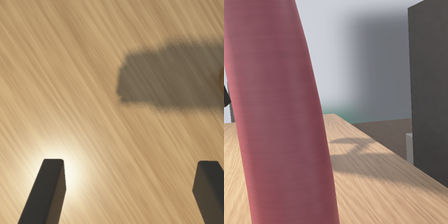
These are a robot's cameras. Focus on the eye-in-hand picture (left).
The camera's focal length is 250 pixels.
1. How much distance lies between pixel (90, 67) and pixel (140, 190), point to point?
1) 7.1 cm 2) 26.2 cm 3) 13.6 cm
3
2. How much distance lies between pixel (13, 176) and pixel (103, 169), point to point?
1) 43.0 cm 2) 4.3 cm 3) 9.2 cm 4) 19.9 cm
3
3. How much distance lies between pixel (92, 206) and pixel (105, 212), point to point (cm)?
1.5 cm
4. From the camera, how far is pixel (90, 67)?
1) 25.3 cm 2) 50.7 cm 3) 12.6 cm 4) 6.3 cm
1
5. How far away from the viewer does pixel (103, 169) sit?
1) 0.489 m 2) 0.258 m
2
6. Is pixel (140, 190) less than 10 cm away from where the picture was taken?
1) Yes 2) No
2
